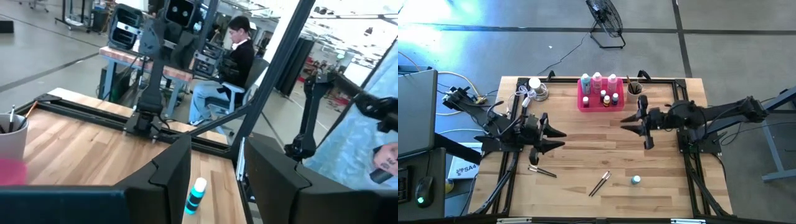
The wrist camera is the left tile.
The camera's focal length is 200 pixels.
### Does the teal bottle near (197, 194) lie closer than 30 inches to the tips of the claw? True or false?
true

